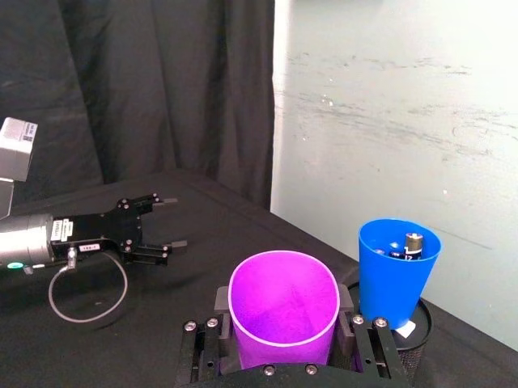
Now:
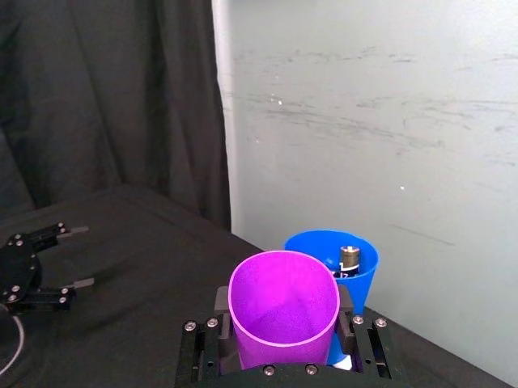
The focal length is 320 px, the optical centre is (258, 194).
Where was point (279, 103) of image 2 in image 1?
[330, 103]
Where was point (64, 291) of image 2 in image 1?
[165, 248]
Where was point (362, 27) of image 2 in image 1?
[421, 39]
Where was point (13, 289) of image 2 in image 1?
[127, 242]
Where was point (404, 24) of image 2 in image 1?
[463, 38]
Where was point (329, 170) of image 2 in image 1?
[373, 170]
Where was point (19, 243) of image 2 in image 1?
[125, 207]
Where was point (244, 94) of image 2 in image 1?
[296, 94]
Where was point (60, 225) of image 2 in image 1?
[154, 195]
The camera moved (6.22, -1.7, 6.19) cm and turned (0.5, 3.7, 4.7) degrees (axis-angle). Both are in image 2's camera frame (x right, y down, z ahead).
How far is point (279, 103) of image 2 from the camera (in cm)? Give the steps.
Match in image 1: (330, 103)
Lens distortion: small
With the camera's turn undone = (330, 103) rotated by (-0.5, -3.7, -4.7) degrees = (301, 102)
Parallax in x = 301 − 279 = 22 px
Pixels from centre = 301 − 258 = 43 px
Depth = (focal length × move right − pixels from centre × move ahead) / parallax = (320 × 6.22 − 43 × 6.19) / 22 = (1990.4 − 266.17) / 22 = 1724.23 / 22 = 78.4 cm
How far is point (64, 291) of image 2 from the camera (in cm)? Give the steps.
Match in image 1: (165, 248)
Lens distortion: small
With the camera's turn undone = (165, 248) rotated by (-0.5, -3.7, -4.7) degrees = (147, 261)
Parallax in x = 147 − 64 = 83 px
Pixels from centre = 147 − 258 = -111 px
Depth = (focal length × move right − pixels from centre × move ahead) / parallax = (320 × 6.22 − (-111) × 6.19) / 83 = (1990.4 − (-687.09)) / 83 = 2677.49 / 83 = 32.3 cm
